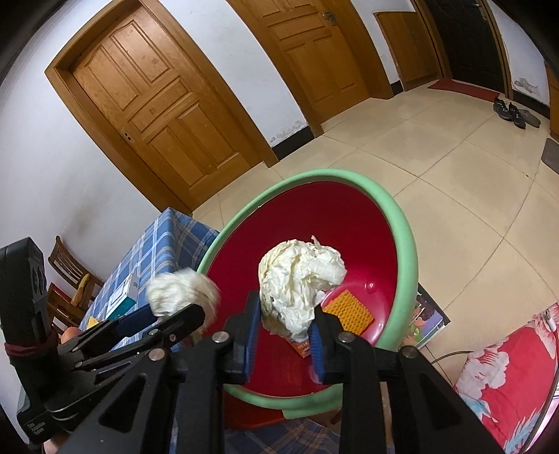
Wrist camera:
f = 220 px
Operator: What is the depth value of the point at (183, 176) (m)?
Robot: 1.615 m
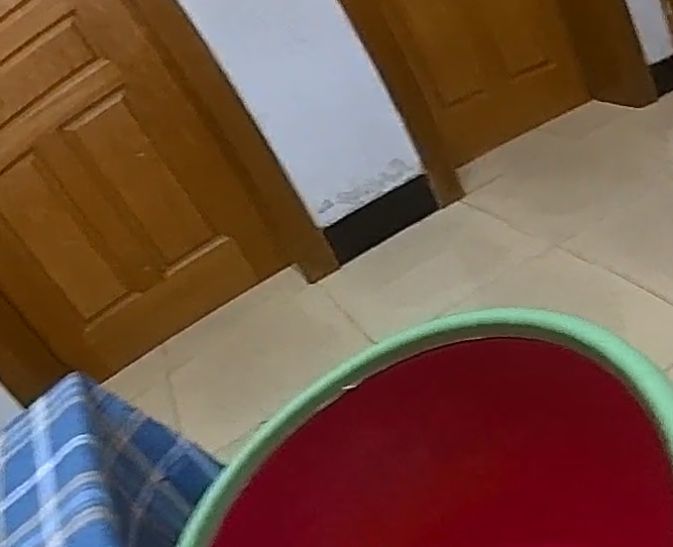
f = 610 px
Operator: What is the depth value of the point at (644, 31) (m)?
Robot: 1.858 m
